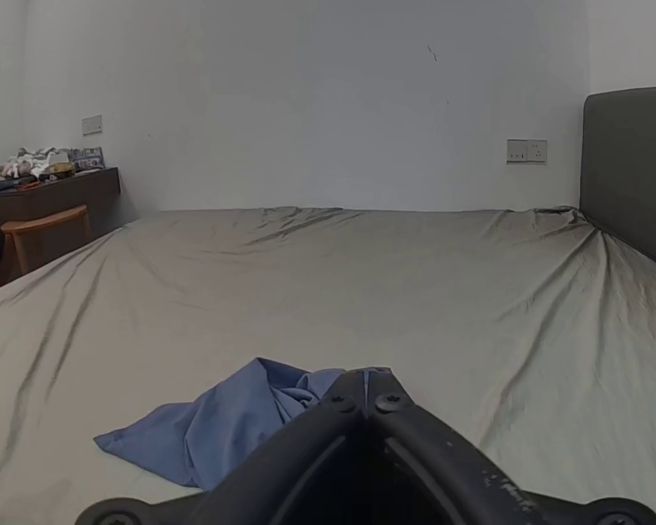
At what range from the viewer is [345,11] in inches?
48.09

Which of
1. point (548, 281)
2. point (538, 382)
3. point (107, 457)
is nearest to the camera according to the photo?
point (107, 457)

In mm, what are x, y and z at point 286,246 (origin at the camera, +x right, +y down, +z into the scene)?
(-130, -48, 1129)

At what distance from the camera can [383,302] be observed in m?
0.76

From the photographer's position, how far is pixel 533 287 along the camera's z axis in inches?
28.90

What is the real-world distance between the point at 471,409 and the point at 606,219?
103.1cm

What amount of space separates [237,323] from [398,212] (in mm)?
938

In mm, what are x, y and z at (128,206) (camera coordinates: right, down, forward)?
(-1096, -274, 1786)

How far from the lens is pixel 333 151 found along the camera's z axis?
144.8 centimetres

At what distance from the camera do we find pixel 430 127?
52.24 inches

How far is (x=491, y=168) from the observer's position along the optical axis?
4.360 ft

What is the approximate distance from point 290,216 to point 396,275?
699 mm

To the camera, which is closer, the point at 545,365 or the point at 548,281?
the point at 545,365

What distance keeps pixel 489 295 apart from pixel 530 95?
975 mm

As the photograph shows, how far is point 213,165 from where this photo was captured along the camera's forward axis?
1.59 metres

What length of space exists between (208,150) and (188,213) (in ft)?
1.01

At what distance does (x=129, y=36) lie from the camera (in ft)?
4.72

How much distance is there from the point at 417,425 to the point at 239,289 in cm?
81.4

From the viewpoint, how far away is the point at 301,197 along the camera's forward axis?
1.55 metres

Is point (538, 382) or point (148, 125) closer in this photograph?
point (538, 382)

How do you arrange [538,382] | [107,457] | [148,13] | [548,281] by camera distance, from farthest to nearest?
[148,13] → [548,281] → [538,382] → [107,457]

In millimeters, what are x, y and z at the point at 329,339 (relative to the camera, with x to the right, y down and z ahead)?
(1, 139, 644)

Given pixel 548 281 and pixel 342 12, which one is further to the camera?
pixel 342 12
